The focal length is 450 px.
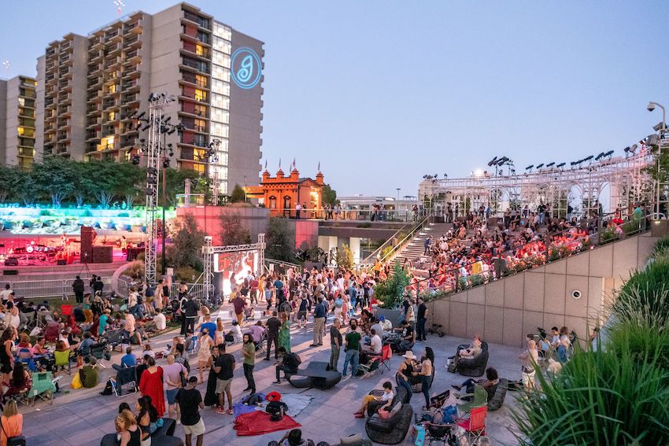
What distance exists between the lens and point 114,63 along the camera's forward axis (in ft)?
232

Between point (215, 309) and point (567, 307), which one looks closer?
point (567, 307)

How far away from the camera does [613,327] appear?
16.9ft

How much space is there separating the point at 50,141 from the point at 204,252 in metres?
74.2

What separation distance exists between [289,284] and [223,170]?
4969 centimetres

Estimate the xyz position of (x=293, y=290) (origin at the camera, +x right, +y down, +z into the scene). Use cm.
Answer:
(-185, 303, 2023)

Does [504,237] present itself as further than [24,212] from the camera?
No

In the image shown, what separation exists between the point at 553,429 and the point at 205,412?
8268mm

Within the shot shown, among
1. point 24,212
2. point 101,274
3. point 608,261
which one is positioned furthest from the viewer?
point 24,212

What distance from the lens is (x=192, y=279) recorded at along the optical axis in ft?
86.1

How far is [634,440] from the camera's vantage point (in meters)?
2.49

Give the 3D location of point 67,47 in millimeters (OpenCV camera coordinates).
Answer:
(-44515, -29240, 75375)

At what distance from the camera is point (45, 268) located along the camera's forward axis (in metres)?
27.2

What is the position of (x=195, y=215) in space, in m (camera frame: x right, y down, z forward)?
(-10.11, -0.57, 32.94)

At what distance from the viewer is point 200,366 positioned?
1106 cm

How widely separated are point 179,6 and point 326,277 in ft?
185

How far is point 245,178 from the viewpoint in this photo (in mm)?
70250

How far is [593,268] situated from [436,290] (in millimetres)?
5280

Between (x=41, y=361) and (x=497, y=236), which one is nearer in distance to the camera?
(x=41, y=361)

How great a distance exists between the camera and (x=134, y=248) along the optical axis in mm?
31562

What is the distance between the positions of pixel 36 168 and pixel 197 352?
148 feet

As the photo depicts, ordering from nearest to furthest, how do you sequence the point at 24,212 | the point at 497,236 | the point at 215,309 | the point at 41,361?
the point at 41,361
the point at 215,309
the point at 497,236
the point at 24,212

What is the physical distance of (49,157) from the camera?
4991 cm
